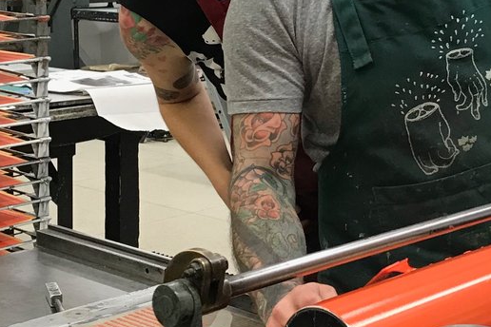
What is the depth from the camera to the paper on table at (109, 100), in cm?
266.0
